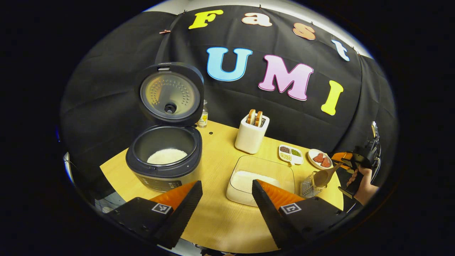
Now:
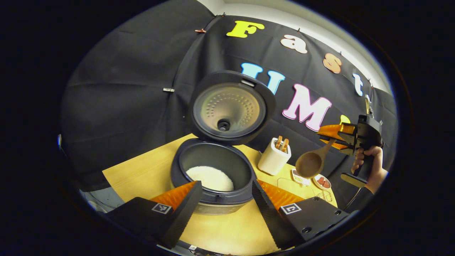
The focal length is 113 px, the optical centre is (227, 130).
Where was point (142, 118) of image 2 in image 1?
[131, 120]
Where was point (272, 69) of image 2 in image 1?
[238, 46]
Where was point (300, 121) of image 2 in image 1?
[281, 91]
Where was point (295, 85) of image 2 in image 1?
[266, 56]
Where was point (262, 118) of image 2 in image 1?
[198, 94]
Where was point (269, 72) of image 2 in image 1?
[235, 50]
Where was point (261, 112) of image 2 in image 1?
[194, 90]
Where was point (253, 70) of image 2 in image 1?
[219, 52]
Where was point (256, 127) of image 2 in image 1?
[197, 104]
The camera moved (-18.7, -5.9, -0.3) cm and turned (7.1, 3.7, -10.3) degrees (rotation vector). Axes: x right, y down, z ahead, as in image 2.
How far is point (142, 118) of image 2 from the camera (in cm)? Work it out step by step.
Same point in image 1: (131, 120)
Lens distortion: too large to triangulate
Depth ≈ 65.1 cm
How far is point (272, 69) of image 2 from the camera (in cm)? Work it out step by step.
Same point in image 1: (238, 46)
Lens distortion: too large to triangulate
Depth ≈ 66.7 cm
